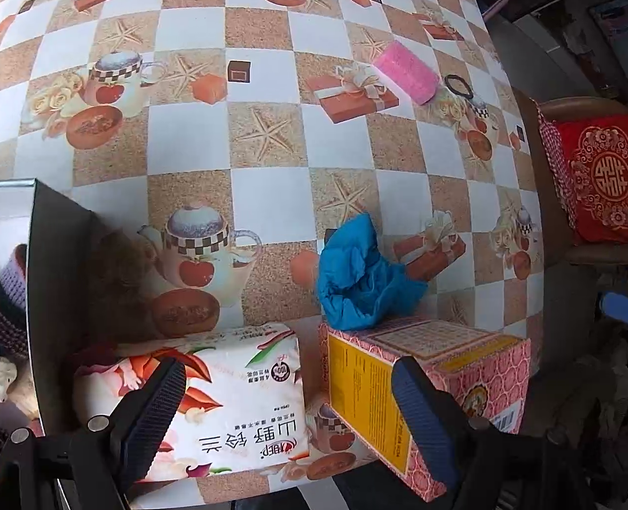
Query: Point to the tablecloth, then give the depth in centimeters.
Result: [246, 160], 23.2 centimeters
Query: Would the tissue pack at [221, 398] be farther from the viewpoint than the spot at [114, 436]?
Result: Yes.
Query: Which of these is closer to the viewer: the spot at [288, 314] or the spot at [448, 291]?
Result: The spot at [288, 314].
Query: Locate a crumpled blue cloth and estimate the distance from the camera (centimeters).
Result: [360, 284], 22.0 centimeters
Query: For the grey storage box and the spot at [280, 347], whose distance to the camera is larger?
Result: The spot at [280, 347].
